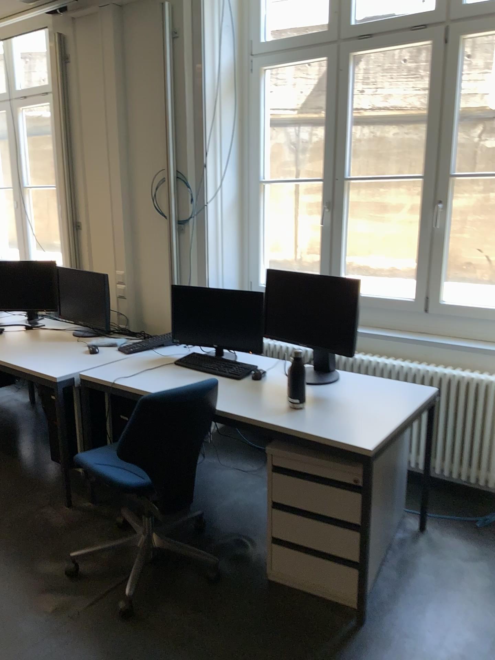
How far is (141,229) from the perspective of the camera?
12.0 ft

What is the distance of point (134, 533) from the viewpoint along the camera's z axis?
2.42 m

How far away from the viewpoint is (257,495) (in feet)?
9.82

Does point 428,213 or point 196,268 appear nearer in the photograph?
point 428,213

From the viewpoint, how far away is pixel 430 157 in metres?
3.02

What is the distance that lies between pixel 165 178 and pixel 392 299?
5.09 ft

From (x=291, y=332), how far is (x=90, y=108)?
7.14ft

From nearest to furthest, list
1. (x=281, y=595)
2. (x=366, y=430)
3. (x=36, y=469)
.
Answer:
1. (x=366, y=430)
2. (x=281, y=595)
3. (x=36, y=469)

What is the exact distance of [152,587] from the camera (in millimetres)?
2293

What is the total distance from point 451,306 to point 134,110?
7.51 feet

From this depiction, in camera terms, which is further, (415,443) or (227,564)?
(415,443)

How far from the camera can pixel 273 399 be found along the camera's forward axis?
2414 millimetres

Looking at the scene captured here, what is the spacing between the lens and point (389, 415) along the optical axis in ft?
7.52

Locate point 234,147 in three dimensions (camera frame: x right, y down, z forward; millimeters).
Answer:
(-79, -1179, 3682)

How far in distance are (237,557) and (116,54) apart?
3037 millimetres

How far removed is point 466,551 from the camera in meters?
2.55

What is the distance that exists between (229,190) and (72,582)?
8.23 feet

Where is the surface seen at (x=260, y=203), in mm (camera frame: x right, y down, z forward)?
(100, -855, 3945)

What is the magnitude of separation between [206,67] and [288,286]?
1608 millimetres

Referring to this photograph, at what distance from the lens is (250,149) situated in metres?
3.76

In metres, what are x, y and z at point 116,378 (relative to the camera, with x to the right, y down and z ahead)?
(-0.62, 0.27, 2.62)

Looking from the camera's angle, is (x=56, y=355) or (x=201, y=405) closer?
(x=201, y=405)

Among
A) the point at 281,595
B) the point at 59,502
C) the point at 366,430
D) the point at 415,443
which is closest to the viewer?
the point at 366,430
